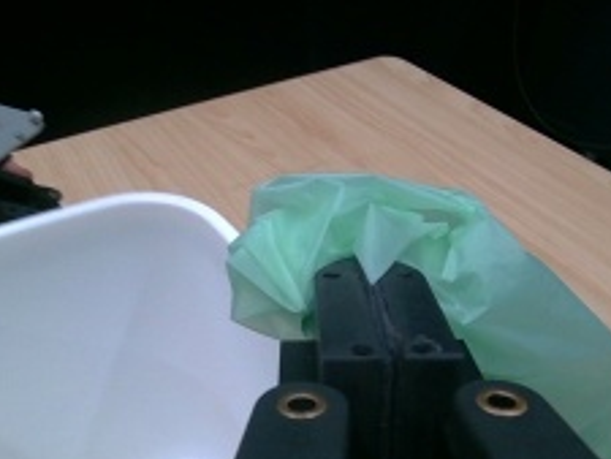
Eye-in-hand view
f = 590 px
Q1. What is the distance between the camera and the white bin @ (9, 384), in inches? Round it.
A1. about 8 inches

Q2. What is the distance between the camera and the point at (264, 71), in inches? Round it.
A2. about 57 inches

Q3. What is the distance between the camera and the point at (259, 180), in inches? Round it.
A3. about 20 inches

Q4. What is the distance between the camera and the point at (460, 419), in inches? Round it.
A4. about 3 inches

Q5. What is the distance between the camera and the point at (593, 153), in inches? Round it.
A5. about 63 inches

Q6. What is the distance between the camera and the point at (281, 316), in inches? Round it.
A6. about 5 inches

